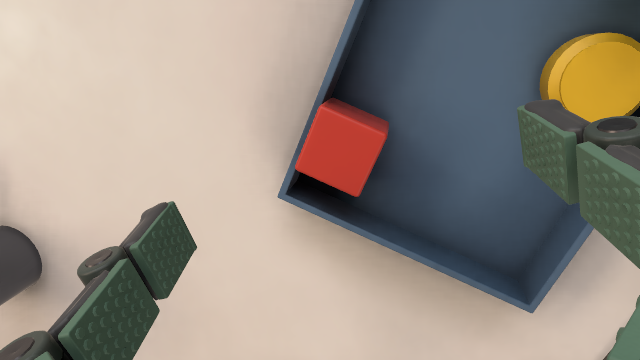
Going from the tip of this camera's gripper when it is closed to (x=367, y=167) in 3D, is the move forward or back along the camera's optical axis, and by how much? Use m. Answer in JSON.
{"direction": "forward", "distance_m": 0.036}

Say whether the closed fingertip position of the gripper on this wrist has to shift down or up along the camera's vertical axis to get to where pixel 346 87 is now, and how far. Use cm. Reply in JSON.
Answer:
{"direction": "up", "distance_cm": 5.2}

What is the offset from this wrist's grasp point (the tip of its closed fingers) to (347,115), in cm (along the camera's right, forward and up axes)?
(0.4, 3.3, 3.2)

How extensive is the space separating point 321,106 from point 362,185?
4.4cm

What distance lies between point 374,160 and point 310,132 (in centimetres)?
3.4

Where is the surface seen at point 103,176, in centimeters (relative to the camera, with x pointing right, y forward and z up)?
(-14.5, 28.3, 0.2)

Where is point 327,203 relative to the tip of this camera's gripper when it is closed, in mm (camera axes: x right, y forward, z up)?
(-5, 71, -12)

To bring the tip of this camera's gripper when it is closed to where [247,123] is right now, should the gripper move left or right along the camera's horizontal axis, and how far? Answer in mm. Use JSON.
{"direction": "left", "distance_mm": 52}

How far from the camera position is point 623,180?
0.325 ft

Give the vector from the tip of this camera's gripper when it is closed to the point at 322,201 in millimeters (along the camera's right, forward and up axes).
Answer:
(-8, 71, -11)

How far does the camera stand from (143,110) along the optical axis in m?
0.26

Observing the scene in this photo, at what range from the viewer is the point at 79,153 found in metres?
0.28

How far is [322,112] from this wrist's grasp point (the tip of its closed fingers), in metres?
0.05

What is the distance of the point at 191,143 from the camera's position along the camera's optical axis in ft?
0.87

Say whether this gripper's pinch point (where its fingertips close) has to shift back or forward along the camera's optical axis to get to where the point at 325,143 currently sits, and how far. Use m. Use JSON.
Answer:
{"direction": "forward", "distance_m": 0.037}

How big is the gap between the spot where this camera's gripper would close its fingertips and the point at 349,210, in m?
0.08

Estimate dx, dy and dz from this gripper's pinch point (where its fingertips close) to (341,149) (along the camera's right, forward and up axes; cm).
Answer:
(0.2, 3.6, 1.6)

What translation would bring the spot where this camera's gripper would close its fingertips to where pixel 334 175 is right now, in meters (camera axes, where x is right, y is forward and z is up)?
(-0.002, 0.041, 0.003)

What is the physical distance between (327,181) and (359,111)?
4.3 centimetres

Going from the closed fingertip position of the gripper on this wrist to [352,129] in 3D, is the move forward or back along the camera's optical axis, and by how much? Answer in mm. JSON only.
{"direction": "forward", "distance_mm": 32}
